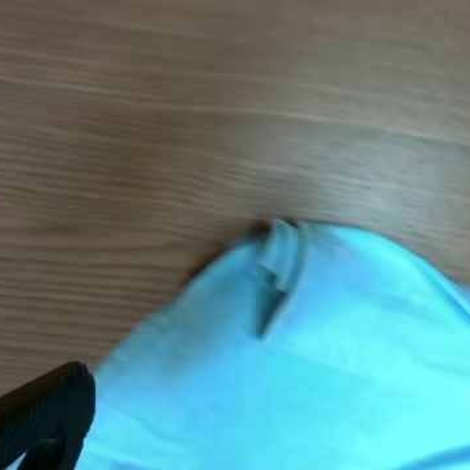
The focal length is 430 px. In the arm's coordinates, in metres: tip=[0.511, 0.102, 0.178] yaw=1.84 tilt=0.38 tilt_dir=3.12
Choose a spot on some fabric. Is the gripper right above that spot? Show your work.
Fabric: pixel (321, 360)
Going straight down, the gripper lands at: (266, 261)
Offset right in the picture ≈ 0.038 m
Offset up in the picture ≈ -0.070 m
Picture right, in the arm's axes = (cos(yaw), sin(yaw)) = (cos(1.84), sin(1.84)) = (-0.266, 0.964)
Picture up, in the arm's axes = (-sin(yaw), cos(yaw)) = (-0.964, -0.266)
Move = offset right × picture right + offset up × picture up = 0.038 × (-0.266, 0.964) + (-0.070) × (-0.964, -0.266) = (0.057, 0.055) m
Target = tip + move = (0.511, 0.102) + (0.057, 0.055) = (0.568, 0.157) m
Length of the move = √(0.057² + 0.055²) = 0.079 m
Lined up (within 0.02 m)? 0.079 ≥ 0.02, so no
